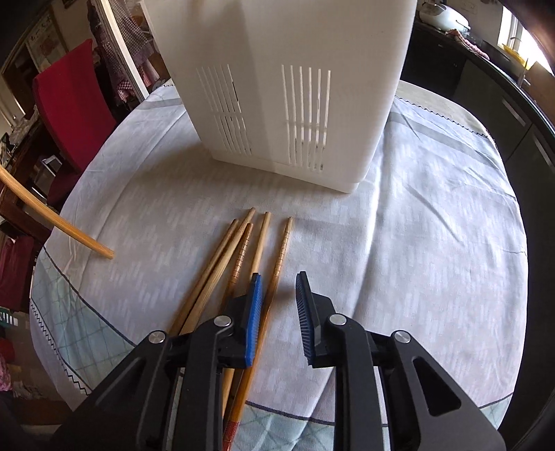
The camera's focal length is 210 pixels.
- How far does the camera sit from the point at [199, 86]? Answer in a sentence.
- The point at [199, 86] appears at a camera distance of 11cm.
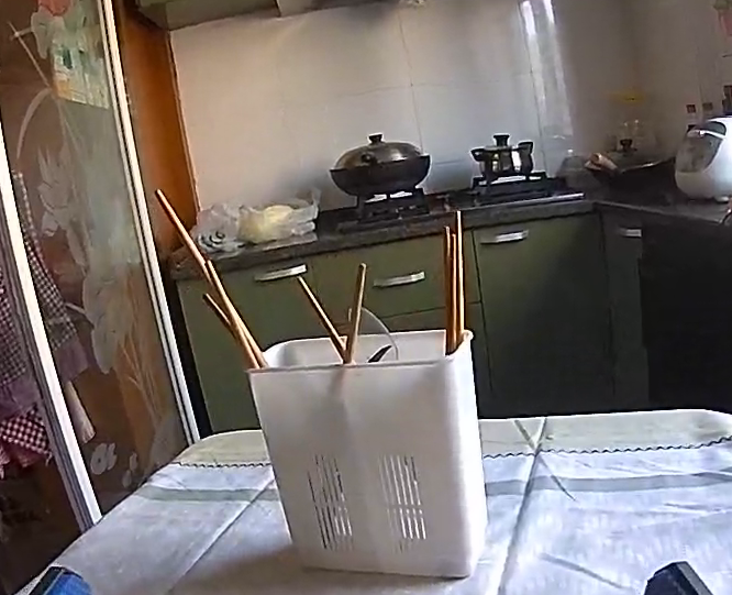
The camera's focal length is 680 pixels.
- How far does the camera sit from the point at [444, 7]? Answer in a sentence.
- The point at [444, 7] appears at a camera distance of 235cm.
